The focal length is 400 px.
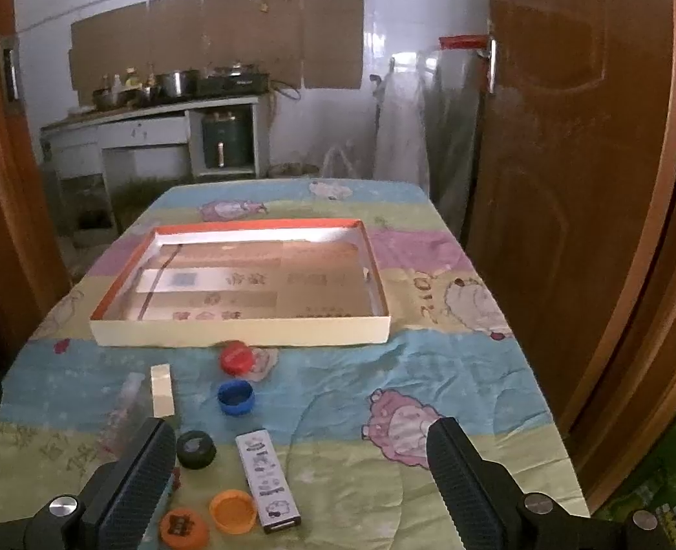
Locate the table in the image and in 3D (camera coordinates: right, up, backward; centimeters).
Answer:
(441,391), at (9.2, -9.9, -33.0)

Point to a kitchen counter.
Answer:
[157,126]

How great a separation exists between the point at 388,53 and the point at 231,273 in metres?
2.070

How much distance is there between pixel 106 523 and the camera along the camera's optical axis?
2.33 inches

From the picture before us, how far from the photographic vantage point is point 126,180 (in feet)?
6.555

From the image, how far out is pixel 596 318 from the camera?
0.581 meters

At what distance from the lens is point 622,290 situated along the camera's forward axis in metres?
0.512

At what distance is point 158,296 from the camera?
0.436 metres

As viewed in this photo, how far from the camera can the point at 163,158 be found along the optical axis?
2.026 metres

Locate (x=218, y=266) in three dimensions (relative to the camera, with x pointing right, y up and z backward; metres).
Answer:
(-0.152, 0.012, -0.494)

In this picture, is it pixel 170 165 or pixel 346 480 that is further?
pixel 170 165

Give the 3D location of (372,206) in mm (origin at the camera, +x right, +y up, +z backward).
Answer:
(63, 124, -713)

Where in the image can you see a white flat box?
[268, 480]

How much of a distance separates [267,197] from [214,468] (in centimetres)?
56.4

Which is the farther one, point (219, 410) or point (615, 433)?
point (615, 433)

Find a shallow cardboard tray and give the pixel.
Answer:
(241,334)

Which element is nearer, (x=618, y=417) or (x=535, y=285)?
(x=618, y=417)

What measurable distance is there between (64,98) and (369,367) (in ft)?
9.010

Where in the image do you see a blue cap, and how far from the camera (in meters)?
(236, 396), 0.313 meters

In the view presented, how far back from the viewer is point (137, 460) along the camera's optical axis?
3.18 inches

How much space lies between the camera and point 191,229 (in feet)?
1.787

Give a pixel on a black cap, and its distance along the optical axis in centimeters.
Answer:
[196, 448], 25.5 centimeters

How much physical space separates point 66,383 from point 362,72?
2229 millimetres
